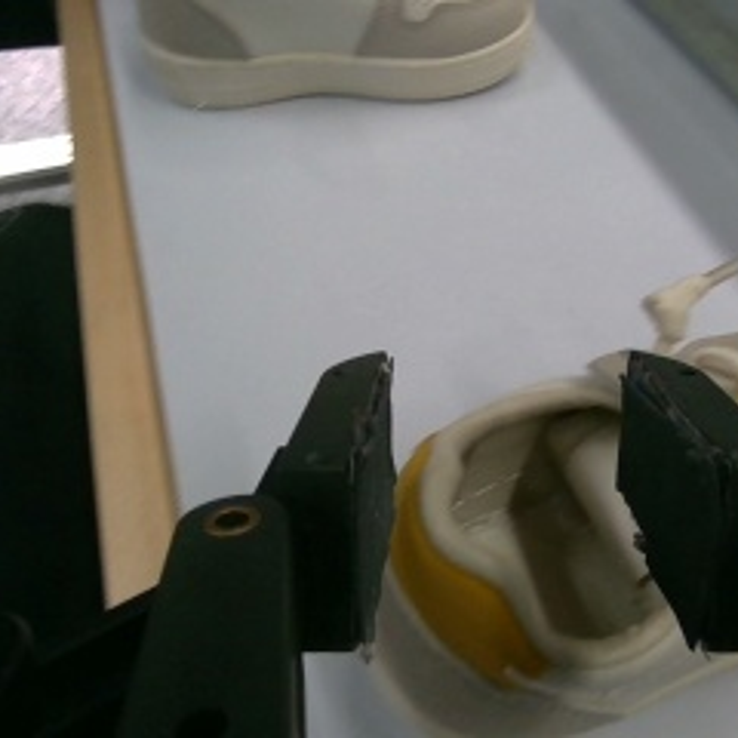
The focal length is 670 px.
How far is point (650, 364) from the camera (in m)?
0.095
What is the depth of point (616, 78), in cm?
30.3
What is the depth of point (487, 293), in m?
0.227
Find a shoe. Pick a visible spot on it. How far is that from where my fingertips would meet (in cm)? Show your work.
Where the fingertips would meet: at (503, 407), depth ≈ 11.2 cm
Shoe: at (241, 53), depth ≈ 25.5 cm
Forward = object depth − fingertip depth = 25.5 − 11.2 = 14.3 cm
Right of the fingertips ≈ -8.9 cm
Down from the fingertips ≈ -12.7 cm
Straight-line distance = √(forward² + right² + down²) = √(14.3² + (-8.9)² + (-12.7)²) = 21.1 cm
